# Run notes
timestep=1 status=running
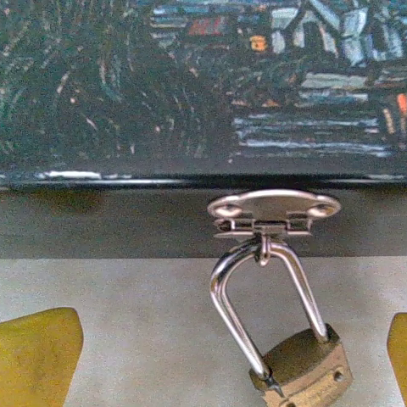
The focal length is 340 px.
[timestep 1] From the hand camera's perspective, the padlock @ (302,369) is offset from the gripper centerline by 0.6 inches down.
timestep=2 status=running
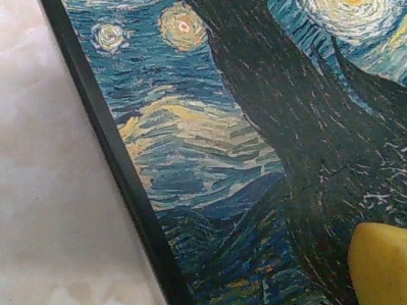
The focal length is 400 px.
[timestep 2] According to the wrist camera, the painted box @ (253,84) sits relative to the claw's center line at 1.0 inches up.
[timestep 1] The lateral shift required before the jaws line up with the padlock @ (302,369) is 0.8 inches to the right.
